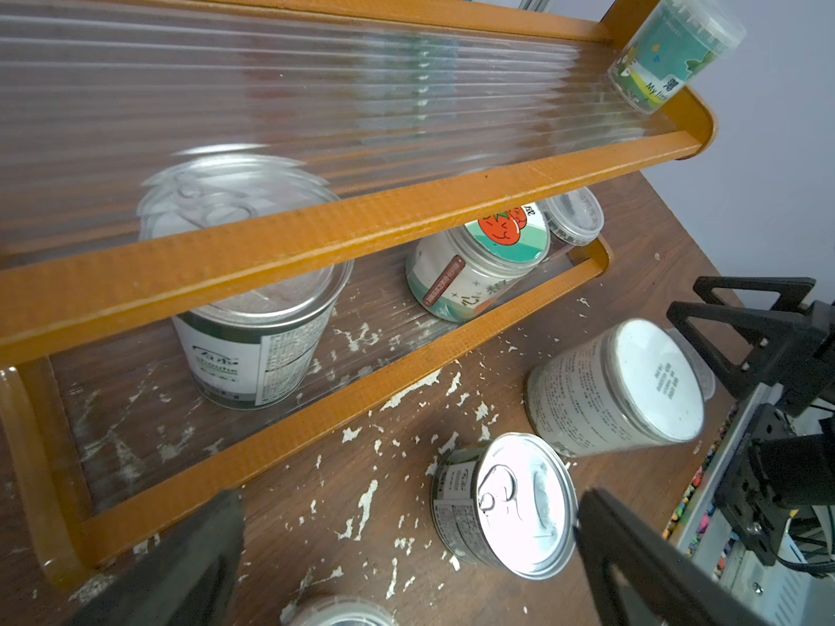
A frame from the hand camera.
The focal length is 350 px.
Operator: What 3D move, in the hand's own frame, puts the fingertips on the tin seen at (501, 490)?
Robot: 5.7 centimetres right, 9.8 centimetres down and 8.0 centimetres forward
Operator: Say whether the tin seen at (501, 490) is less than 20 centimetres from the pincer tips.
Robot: Yep
